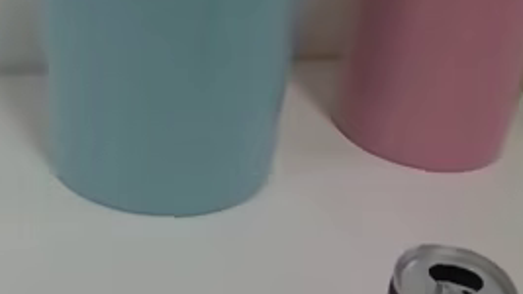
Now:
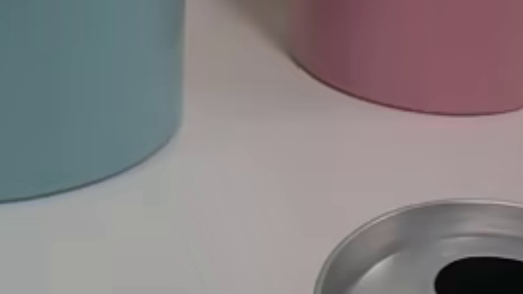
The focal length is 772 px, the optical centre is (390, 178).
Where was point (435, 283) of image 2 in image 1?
[429, 270]
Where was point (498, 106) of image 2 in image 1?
[467, 166]
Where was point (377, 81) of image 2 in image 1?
[392, 146]
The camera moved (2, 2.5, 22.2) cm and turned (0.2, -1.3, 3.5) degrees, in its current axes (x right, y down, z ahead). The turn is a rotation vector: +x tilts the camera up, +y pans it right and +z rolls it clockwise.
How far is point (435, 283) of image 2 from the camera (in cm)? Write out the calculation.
Same point in image 1: (429, 270)
Lens distortion: small
Corrected for the turn = (429, 270) rotated by (-0.2, 1.3, -3.5) degrees = (452, 270)
Shift in x = 452 - 435 = 17 px
Pixels from centre = 452 - 390 = 62 px
Depth = (focal length * move right - pixels from centre * move ahead) / shift = (772 * 2 - 62 * 22.2) / 17 = (1544 - 1376.4) / 17 = 167.6 / 17 = 9.9 cm
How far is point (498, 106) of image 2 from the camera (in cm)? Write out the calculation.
Same point in image 1: (467, 166)
Lens distortion: small
Corrected for the turn = (467, 166) rotated by (-0.2, 1.3, -3.5) degrees = (484, 163)
Shift in y = 163 - 106 = 57 px
Pixels from centre = 163 - 178 = -15 px
Depth = (focal length * move down - pixels from centre * move ahead) / shift = (772 * 2.5 - (-15) * 22.2) / 57 = (1930 - (-333)) / 57 = 2263 / 57 = 39.7 cm
